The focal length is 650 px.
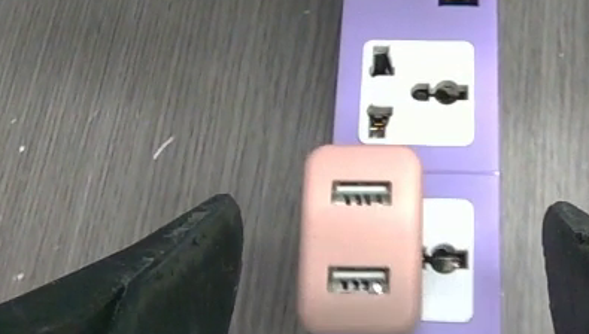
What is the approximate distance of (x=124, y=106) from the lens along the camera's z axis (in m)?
0.24

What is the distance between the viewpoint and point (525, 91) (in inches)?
8.36

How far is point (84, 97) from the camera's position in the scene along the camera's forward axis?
9.64 inches

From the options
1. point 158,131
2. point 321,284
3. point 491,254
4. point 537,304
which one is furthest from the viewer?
point 158,131

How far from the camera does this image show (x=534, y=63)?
21.5 cm

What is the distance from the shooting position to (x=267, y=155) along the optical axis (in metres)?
0.23

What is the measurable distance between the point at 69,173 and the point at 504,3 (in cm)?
16.5

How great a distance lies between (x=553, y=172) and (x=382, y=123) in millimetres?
63

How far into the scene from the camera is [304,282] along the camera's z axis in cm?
13.3

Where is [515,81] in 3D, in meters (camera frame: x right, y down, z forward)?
(0.077, -0.030, 0.214)

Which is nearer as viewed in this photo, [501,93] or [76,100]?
[501,93]

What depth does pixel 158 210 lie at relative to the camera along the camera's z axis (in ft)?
0.74

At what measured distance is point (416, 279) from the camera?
0.426 feet

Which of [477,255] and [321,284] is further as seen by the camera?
[477,255]

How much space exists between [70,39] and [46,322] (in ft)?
0.62

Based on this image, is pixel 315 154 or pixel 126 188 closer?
pixel 315 154

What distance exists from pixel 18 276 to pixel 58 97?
2.50 inches

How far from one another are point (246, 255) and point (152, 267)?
112mm

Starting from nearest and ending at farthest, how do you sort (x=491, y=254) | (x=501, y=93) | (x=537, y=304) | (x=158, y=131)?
(x=491, y=254) < (x=537, y=304) < (x=501, y=93) < (x=158, y=131)

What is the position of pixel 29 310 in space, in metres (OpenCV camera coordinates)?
(-0.033, 0.018, 0.090)

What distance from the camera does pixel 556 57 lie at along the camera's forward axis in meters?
0.21

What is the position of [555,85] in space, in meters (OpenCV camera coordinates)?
(0.090, -0.028, 0.211)
